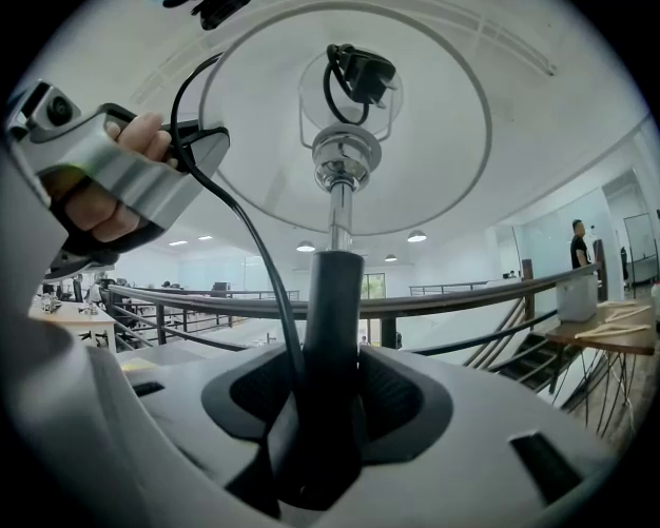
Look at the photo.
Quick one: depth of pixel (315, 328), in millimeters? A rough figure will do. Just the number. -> 92
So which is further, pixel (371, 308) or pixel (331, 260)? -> pixel (371, 308)
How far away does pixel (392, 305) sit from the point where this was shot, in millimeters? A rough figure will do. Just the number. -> 550
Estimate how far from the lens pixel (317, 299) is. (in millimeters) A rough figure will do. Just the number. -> 93
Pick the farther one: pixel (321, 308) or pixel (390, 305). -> pixel (390, 305)
